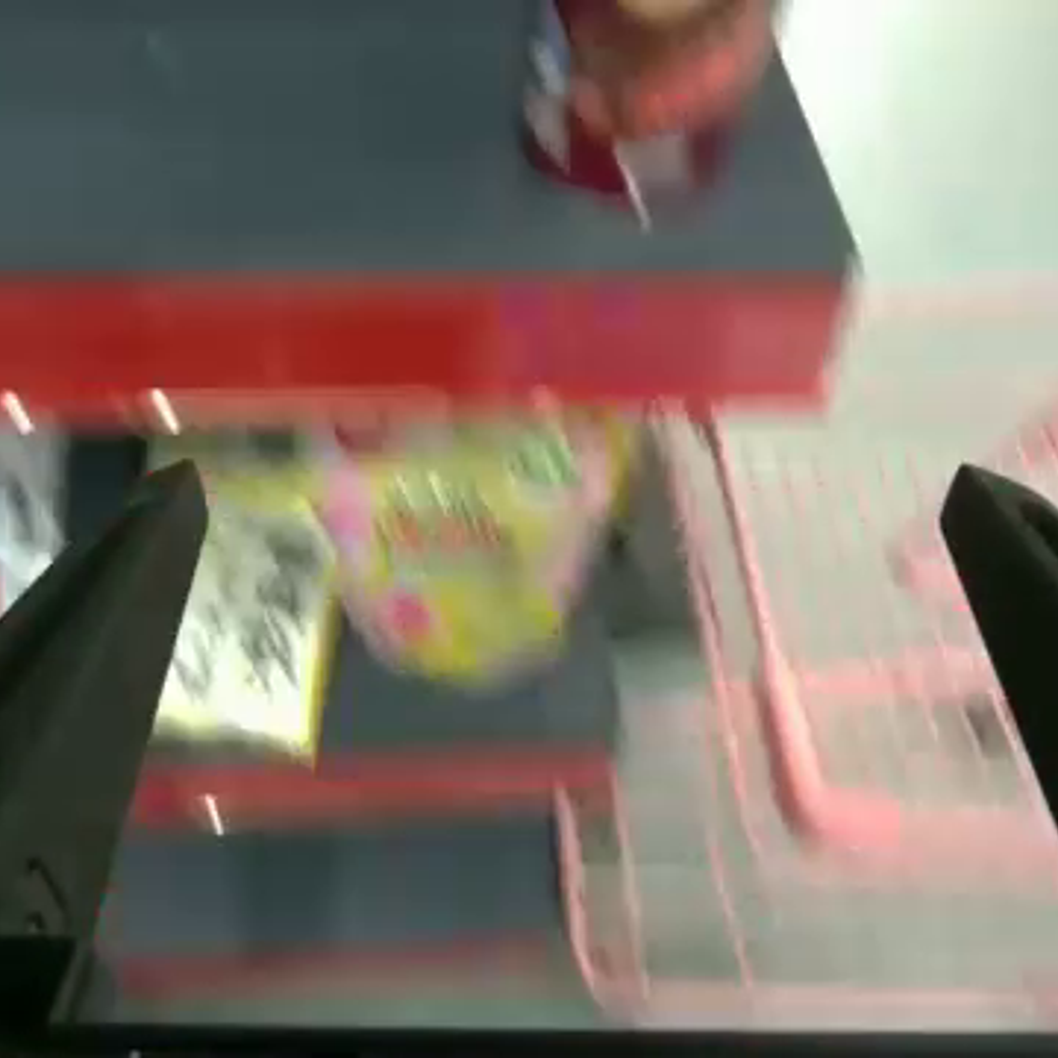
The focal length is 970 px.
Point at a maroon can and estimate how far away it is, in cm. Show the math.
Position in the image: (648, 63)
Opposite edges: (527, 110), (739, 110)
Size in pixels = 739 − 527 = 212 px
Actual size ≈ 5.9 cm
Depth = focal length × actual size / size in pixels = 970 × 5.9 / 212 = 27.0 cm
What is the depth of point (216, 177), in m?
0.28
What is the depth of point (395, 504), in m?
0.55
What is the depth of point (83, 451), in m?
0.73
